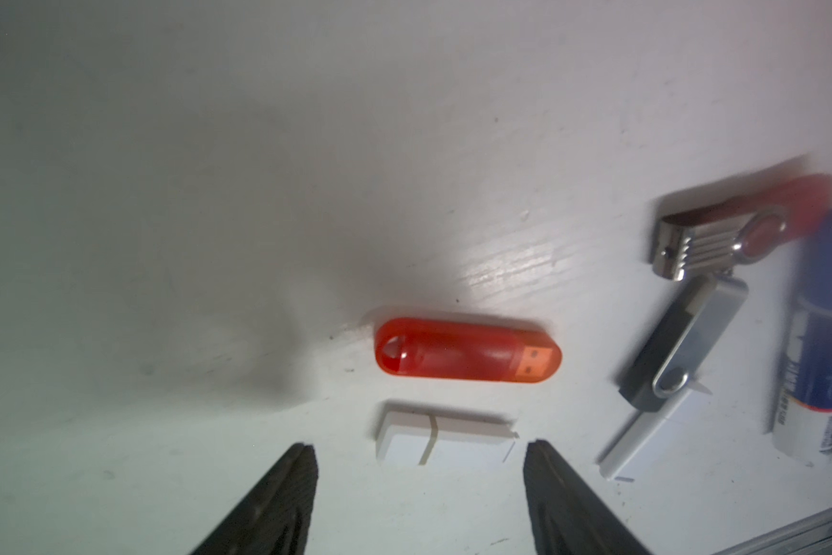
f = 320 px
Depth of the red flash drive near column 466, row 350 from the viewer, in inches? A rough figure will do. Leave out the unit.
4
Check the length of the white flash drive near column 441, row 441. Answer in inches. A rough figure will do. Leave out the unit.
2
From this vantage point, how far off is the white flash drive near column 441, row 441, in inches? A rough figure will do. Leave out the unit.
5
